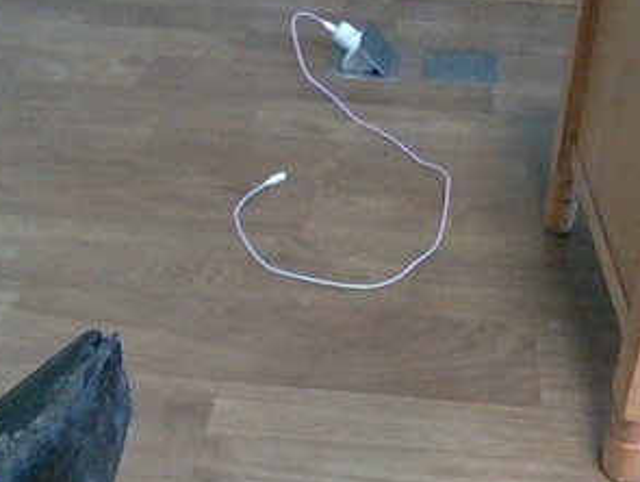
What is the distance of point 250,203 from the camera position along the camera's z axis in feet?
3.539

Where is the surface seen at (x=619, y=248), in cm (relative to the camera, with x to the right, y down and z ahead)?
(25.8, 0.7, 73.0)

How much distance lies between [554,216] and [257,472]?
468 millimetres

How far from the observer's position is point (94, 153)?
1.180 meters

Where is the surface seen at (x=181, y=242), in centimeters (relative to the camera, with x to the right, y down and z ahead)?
(-15.9, 0.0, 102.2)

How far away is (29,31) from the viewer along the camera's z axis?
151.5cm

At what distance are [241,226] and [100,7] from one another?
76.1 centimetres

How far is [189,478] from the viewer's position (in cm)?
75.4

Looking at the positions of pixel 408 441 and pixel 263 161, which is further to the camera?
pixel 263 161

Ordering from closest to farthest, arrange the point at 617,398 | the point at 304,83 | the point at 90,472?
the point at 90,472, the point at 617,398, the point at 304,83

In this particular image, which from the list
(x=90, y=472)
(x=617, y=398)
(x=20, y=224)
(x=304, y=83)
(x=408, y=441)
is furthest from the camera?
(x=304, y=83)

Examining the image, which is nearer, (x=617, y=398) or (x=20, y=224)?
(x=617, y=398)

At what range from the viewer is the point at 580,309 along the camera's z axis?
35.65 inches

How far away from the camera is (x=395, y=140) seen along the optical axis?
1.195 meters

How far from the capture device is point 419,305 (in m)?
0.923

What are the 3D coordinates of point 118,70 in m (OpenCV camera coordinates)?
(-0.317, -0.270, 1.382)

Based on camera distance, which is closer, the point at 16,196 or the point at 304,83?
the point at 16,196

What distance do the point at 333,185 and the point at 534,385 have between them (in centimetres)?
39.8

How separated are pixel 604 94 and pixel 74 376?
0.771 meters

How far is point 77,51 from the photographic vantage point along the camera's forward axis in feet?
4.741

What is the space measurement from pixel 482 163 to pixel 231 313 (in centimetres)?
41.8

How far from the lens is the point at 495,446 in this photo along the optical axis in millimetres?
766

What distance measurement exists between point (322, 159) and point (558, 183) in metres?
0.329
